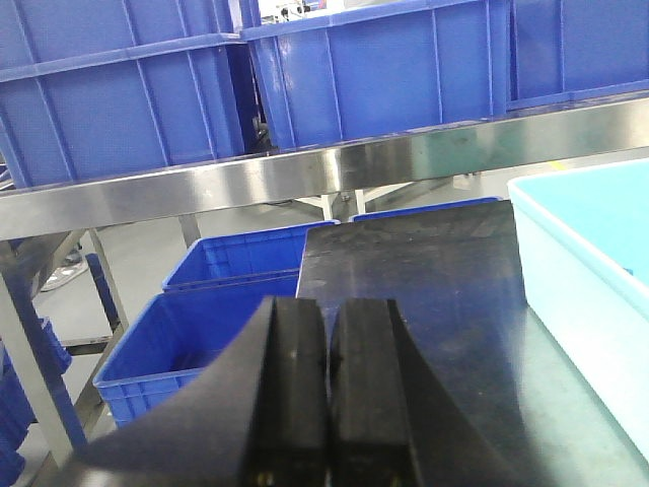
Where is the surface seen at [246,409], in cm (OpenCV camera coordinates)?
(-1.0, 2.7, 7.3)

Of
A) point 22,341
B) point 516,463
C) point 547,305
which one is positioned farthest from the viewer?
point 22,341

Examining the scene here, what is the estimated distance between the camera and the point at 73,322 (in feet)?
7.698

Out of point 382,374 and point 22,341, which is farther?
point 22,341

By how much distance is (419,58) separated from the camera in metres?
0.646

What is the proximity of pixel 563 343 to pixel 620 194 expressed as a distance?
5.27 inches

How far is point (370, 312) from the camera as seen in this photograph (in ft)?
0.352

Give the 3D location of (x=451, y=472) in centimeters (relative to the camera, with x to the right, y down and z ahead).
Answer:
(1.8, 3.3, 6.6)

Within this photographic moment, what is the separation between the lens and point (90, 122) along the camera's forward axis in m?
0.673

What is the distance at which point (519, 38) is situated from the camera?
0.726 m

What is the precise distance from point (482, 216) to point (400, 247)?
4.68 inches

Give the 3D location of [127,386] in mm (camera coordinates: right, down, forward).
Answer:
(-302, 268, 815)

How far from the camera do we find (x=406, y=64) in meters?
0.650

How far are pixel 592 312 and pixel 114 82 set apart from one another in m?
0.603

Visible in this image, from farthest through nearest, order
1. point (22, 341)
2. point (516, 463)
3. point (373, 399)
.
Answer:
point (22, 341) > point (516, 463) > point (373, 399)

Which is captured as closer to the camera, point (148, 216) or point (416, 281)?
point (416, 281)

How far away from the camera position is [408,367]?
9.1 centimetres

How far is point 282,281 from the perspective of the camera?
113.2 centimetres

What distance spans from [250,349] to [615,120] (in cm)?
63.7

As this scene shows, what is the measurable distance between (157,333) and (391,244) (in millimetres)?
660

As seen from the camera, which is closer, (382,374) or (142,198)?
(382,374)

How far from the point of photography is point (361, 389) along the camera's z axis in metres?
0.084

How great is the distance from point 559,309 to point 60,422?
0.747 m
